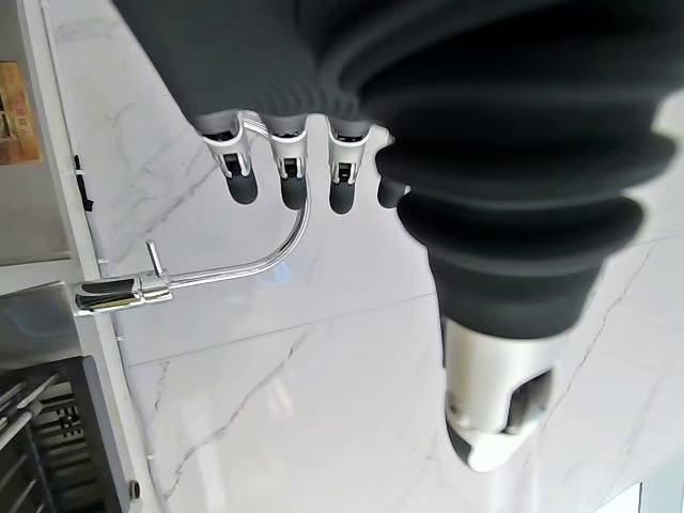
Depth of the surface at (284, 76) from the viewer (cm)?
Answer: 6.7 cm.
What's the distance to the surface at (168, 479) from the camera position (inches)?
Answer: About 21.9 in from the camera.
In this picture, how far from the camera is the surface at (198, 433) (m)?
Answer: Maybe 0.569 m.
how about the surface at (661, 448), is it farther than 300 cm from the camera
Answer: Nope.
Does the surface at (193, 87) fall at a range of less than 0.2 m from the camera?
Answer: Yep.
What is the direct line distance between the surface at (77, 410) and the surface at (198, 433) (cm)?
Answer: Somewhere around 24.5 cm.
